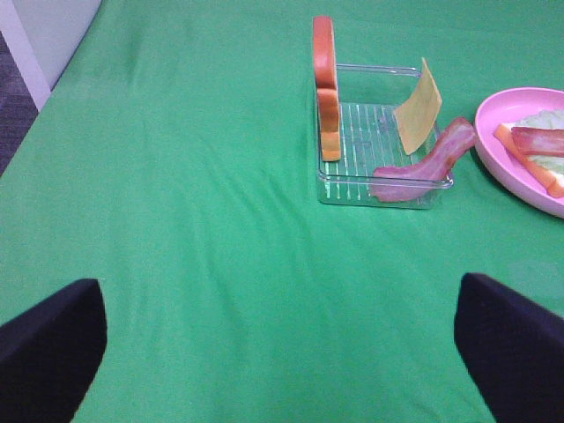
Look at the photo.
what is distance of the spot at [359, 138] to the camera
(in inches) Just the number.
21.0
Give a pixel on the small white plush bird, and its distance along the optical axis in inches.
No small white plush bird visible.
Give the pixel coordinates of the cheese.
[419, 106]
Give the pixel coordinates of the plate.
[493, 150]
